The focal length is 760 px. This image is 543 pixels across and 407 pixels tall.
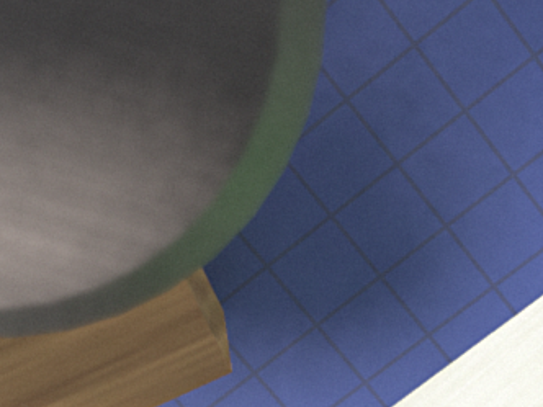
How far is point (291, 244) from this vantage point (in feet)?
0.65

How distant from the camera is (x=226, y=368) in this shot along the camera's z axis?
164mm

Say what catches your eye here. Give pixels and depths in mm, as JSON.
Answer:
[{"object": "block", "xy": [69, 378], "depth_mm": 160}]

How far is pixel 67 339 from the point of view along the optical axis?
0.520 feet

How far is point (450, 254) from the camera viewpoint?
0.669 feet

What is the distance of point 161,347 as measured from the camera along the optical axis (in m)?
0.16

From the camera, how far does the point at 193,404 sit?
0.674 ft

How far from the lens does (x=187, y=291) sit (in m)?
0.16

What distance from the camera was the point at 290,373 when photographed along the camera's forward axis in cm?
20.6
